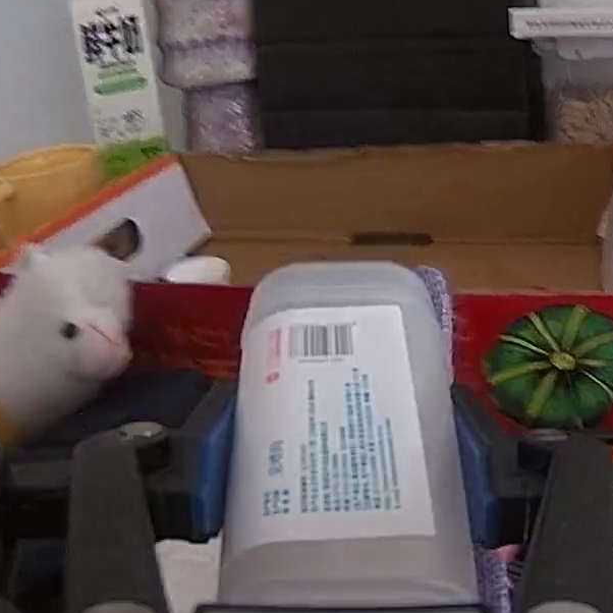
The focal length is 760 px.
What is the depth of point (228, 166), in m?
0.556
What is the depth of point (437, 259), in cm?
50.1
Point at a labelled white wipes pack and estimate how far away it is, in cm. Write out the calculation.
Position in the image: (344, 434)
Edges: (233, 434), (455, 434)
Size in the image = 455 - 233 = 222 px
Physical size ≈ 3.3 cm
Distance = focal length * physical size / size in the image = 760 * 3.3 / 222 = 11.3 cm
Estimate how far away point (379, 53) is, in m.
0.663
